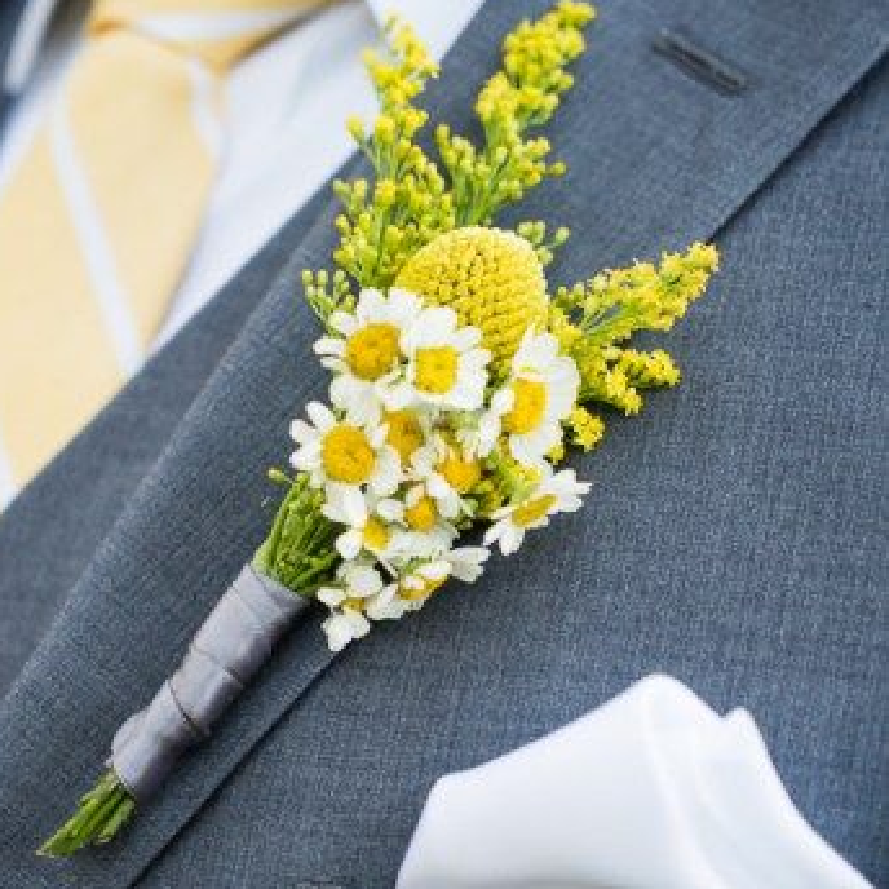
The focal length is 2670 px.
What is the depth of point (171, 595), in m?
0.45
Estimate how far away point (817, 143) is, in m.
0.46
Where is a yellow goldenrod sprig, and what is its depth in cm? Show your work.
Position in the image: (461, 164)
Opposite edges: (311, 306), (587, 6)
Size in the image = sqrt((587 - 311)^2 + (306 - 6)^2) = 408 px
True size: about 6.7 cm
Distance = focal length * true size / size in the image = 2670 * 6.7 / 408 = 43.8 cm
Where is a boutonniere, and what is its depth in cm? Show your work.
Position in the image: (419, 388)
Opposite edges: (63, 854), (590, 9)
Size in the image = sqrt((590 - 63)^2 + (854 - 9)^2) = 996 px
True size: about 15.9 cm
Distance = focal length * true size / size in the image = 2670 * 15.9 / 996 = 42.6 cm
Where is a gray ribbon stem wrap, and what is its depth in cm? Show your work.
Position in the image: (205, 680)
Opposite edges: (122, 784), (280, 585)
Size in the image = sqrt((280 - 122)^2 + (784 - 585)^2) = 254 px
True size: about 4.1 cm
Distance = focal length * true size / size in the image = 2670 * 4.1 / 254 = 43.1 cm
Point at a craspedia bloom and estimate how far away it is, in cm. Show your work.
Position in the image: (481, 285)
Opposite edges: (425, 246), (541, 321)
Size in the image = sqrt((541 - 425)^2 + (321 - 246)^2) = 138 px
True size: about 2.2 cm
Distance = focal length * true size / size in the image = 2670 * 2.2 / 138 = 42.6 cm
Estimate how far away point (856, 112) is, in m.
0.46
